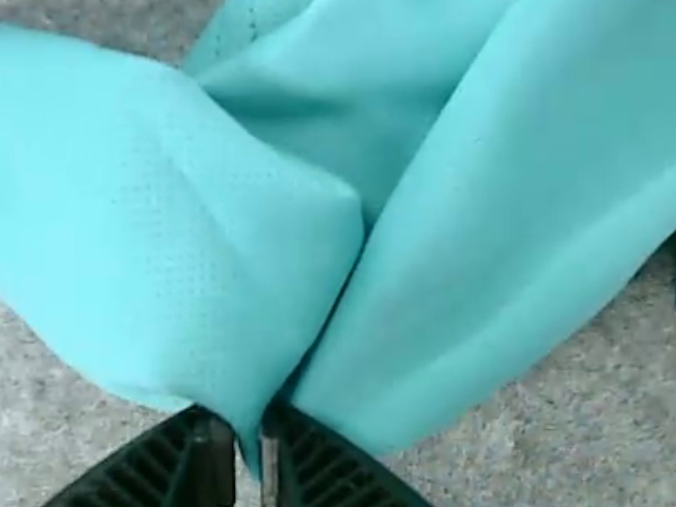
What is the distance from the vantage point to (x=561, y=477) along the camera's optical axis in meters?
0.172

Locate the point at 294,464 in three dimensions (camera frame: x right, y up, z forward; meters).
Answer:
(-0.006, -0.032, 0.112)

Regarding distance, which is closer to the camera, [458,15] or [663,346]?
[458,15]

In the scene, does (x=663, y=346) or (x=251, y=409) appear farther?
(x=663, y=346)

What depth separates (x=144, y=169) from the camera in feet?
0.392

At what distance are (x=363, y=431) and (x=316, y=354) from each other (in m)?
0.018

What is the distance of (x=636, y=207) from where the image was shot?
13.6cm

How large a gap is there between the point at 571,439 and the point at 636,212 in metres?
0.058

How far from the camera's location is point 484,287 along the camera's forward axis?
137mm

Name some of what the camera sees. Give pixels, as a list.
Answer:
- teal shirt (498,197)

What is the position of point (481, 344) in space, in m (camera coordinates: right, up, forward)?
(0.026, -0.017, 0.140)

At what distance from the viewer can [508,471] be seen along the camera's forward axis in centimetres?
17.0

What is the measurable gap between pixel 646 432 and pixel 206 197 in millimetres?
111

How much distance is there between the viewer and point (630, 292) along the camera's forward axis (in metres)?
0.161

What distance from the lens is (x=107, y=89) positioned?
0.119m

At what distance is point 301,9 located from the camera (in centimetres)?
13.5

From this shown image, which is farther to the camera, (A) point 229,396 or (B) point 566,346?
(B) point 566,346

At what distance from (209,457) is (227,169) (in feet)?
0.149
